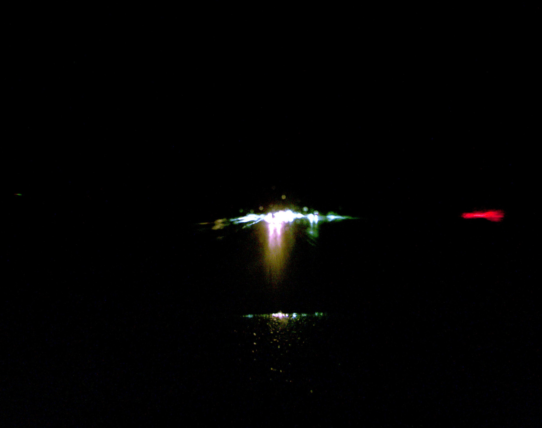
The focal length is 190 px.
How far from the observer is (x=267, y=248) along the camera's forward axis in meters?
9.32

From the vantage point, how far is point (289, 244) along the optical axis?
34.2 ft

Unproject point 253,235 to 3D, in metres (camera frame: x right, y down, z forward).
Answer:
(-1.53, 1.55, 15.71)

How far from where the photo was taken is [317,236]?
1327cm

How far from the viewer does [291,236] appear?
45.5 ft

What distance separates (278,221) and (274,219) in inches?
96.3

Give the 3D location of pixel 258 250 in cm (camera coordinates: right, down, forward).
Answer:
(-65, 161, 882)

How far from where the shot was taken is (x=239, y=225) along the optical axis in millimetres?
25478

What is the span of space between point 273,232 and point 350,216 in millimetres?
24181

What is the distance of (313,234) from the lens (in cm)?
1475

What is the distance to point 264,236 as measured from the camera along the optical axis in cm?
1464

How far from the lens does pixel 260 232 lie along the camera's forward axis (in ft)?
57.1

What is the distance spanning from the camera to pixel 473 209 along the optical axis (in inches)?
1008

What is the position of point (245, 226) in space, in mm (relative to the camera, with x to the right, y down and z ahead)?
(-4327, 1651, 30892)

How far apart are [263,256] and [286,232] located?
368 inches
